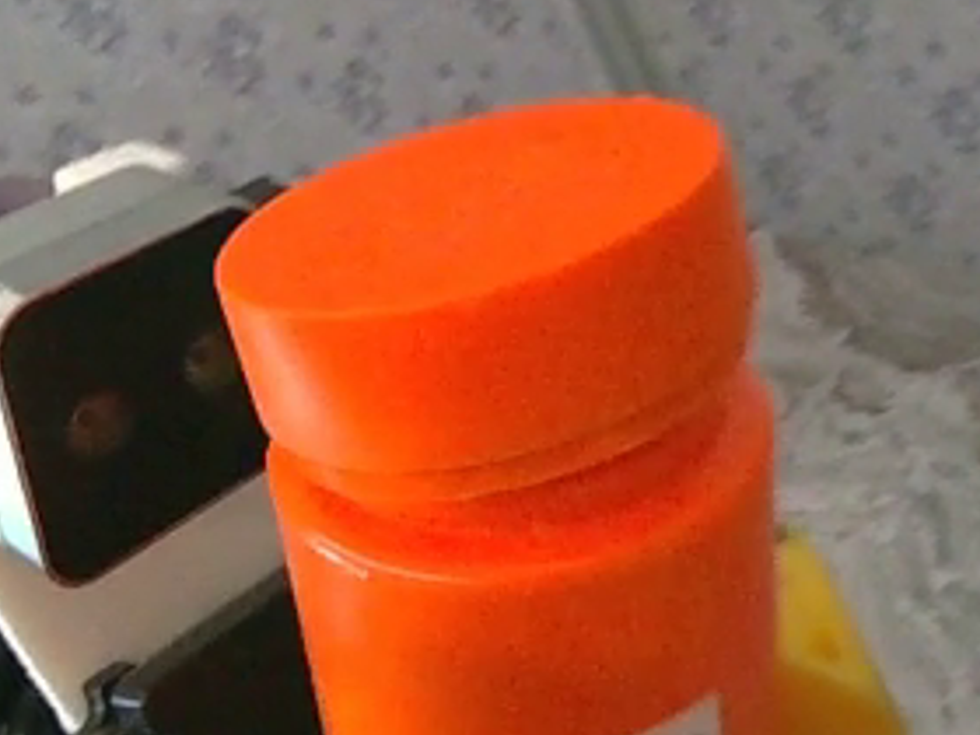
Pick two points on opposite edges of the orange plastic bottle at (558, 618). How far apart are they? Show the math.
Actual span ≈ 4.6 cm
Endpoints: (316, 677), (772, 567)
Span in the image = √((772 − 316)² + (677 − 567)²) = 469 px
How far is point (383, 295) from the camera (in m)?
0.113
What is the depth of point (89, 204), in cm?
17.6
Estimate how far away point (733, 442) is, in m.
0.125
